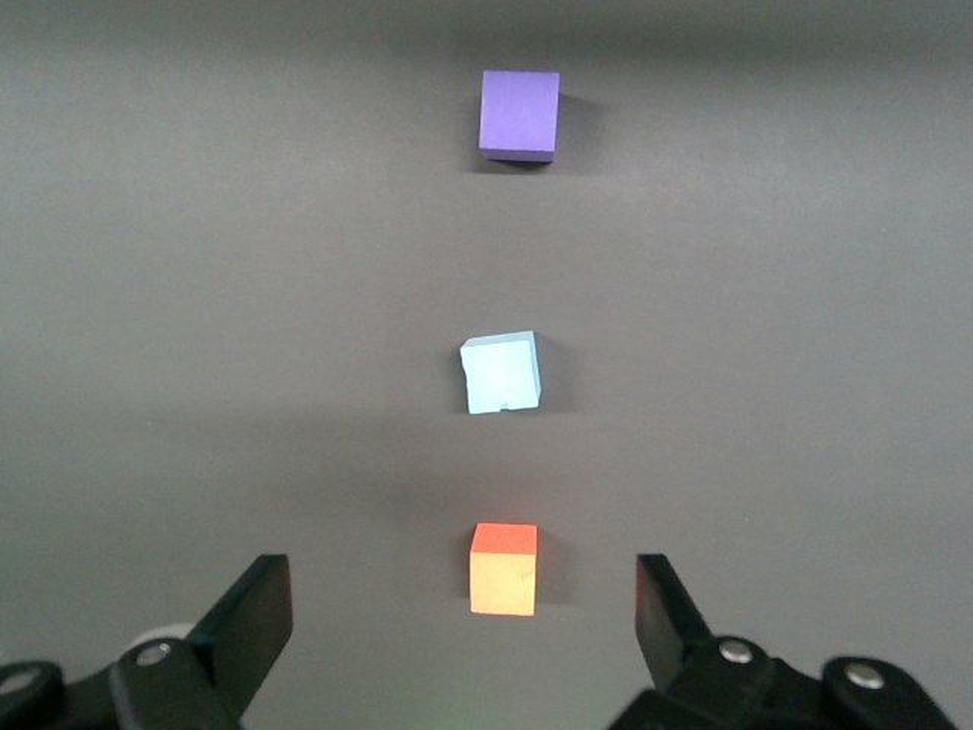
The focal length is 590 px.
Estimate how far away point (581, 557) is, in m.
0.60
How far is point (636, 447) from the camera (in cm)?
57.0
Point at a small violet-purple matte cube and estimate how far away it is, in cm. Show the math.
Location: (519, 113)
Endpoints: (480, 114), (555, 117)
Span in the image = sqrt((555 - 480)**2 + (117 - 114)**2) = 75 px
True span ~ 6.0 cm
Distance = focal length * true span / span in the image = 590 * 6.0 / 75 = 47.2 cm
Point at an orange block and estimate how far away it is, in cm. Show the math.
Location: (505, 548)
Endpoints: (503, 525), (503, 613)
Span in the image = 613 - 525 = 88 px
True span ~ 8.1 cm
Distance = focal length * true span / span in the image = 590 * 8.1 / 88 = 54.3 cm
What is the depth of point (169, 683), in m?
0.10
